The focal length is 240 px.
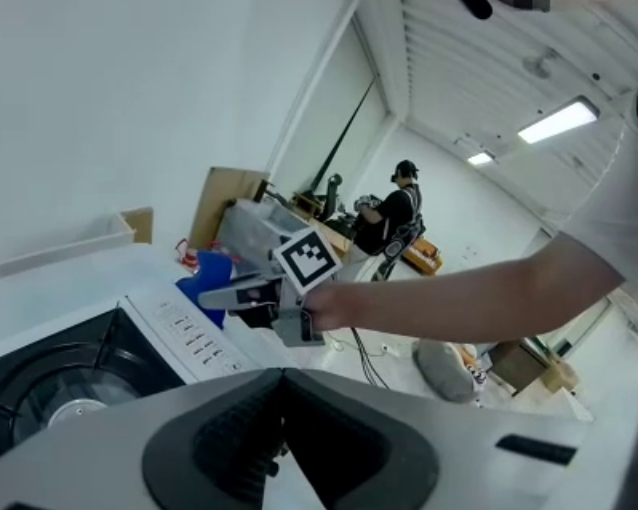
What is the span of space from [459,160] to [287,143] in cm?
452.3

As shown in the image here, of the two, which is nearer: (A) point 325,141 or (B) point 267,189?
(B) point 267,189

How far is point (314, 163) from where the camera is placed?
9.857ft

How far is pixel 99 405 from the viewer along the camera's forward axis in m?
0.139

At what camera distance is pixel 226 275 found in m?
0.332

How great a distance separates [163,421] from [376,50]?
330.4 cm

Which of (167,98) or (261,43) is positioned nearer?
(167,98)

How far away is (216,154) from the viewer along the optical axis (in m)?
1.202

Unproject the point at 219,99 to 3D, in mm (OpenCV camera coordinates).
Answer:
(-464, -768, 991)

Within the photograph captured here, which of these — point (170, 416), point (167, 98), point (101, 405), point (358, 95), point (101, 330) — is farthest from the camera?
point (358, 95)

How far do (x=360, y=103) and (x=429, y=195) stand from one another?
2.745 meters

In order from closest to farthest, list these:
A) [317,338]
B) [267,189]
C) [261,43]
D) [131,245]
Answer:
[317,338], [131,245], [261,43], [267,189]

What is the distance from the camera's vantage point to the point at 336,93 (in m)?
2.353

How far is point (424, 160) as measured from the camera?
16.047 ft

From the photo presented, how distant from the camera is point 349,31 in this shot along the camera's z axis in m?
1.780

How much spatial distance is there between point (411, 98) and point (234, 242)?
4.221m

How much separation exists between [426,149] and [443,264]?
250.7 cm

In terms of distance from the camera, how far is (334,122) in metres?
2.767

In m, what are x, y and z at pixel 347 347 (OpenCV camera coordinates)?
(0.261, 0.801, 2.030)

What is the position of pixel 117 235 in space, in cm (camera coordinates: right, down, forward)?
(-74.2, -7.1, 70.8)

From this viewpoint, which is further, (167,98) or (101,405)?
(167,98)

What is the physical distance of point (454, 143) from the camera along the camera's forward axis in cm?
437.0

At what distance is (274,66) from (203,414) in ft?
5.191
